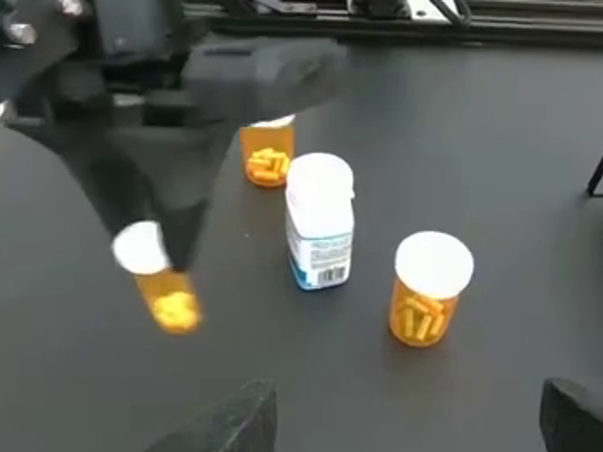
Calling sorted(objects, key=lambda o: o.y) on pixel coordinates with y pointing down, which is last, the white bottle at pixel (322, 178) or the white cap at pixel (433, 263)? the white cap
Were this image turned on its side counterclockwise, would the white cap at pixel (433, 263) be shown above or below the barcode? above
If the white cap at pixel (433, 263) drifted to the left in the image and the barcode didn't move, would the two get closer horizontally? yes
